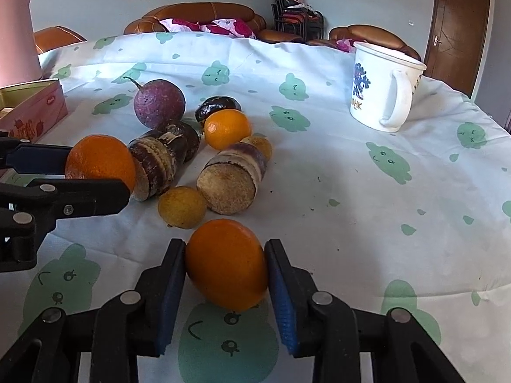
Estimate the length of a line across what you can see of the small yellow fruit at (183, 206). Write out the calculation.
Actual span: about 2.6 cm
Opposite edges: (165, 222), (199, 193)
Span in the image = sqrt((199 - 165)^2 + (222 - 193)^2) = 45 px
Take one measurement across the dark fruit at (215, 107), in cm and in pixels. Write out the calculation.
Actual span: about 4.2 cm
Opposite edges: (195, 117), (235, 99)
Span in the image = sqrt((235 - 195)^2 + (117 - 99)^2) = 44 px
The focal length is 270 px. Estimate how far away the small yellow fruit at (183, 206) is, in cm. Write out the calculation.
Depth = focal length * actual span / span in the image = 270 * 2.6 / 45 = 15.6 cm
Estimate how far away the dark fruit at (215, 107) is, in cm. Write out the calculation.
Depth = focal length * actual span / span in the image = 270 * 4.2 / 44 = 25.8 cm
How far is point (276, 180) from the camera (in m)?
0.200
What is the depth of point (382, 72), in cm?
24.7
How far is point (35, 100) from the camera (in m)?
0.236
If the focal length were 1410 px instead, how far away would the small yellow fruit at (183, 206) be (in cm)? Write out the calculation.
Depth = focal length * actual span / span in the image = 1410 * 2.6 / 45 = 81.5 cm
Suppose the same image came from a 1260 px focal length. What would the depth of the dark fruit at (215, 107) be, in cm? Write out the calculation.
Depth = focal length * actual span / span in the image = 1260 * 4.2 / 44 = 120.3 cm
